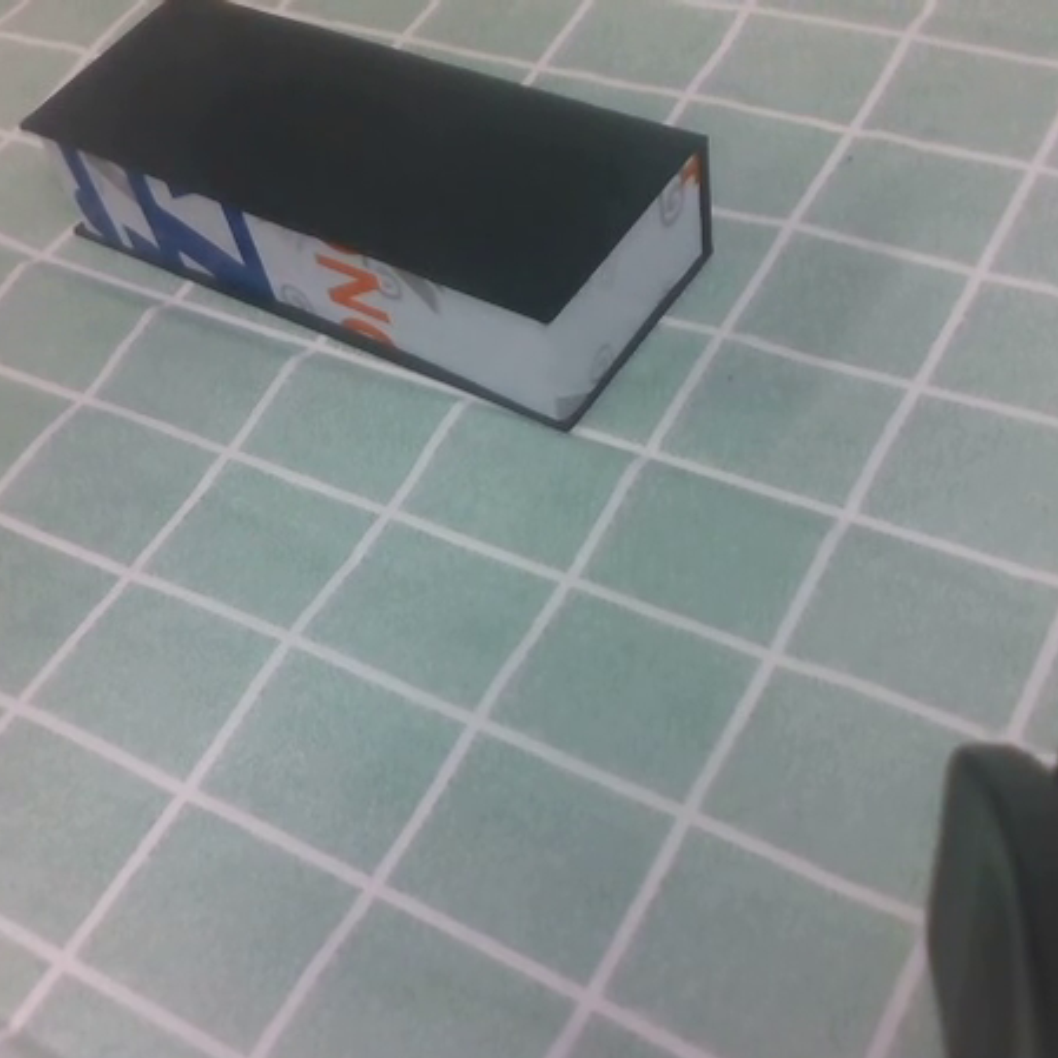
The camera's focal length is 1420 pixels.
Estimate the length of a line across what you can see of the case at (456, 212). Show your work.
Real size ≈ 17.7 cm
Edges: (89, 64), (675, 300)
Apparent size = √((675 − 89)² + (300 − 64)²) = 632 px
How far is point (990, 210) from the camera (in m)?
0.37
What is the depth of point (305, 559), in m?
0.34
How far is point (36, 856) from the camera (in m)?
0.30
